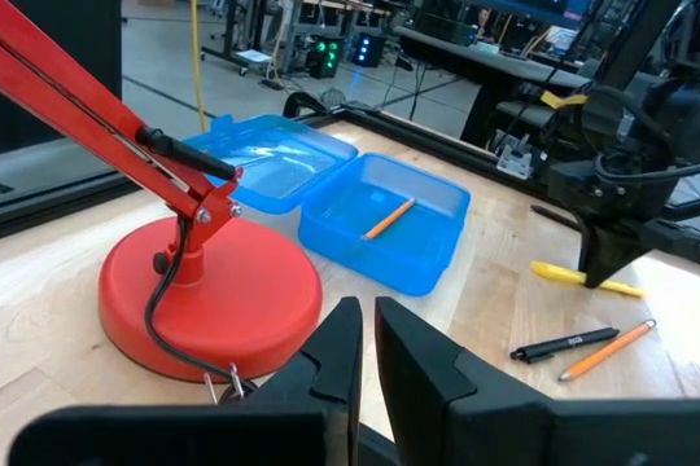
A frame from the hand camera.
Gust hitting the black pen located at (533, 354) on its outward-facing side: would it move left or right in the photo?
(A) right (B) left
B
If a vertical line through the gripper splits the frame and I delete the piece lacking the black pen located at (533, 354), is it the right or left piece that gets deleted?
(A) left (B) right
A
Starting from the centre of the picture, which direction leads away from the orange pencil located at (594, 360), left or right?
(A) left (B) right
A
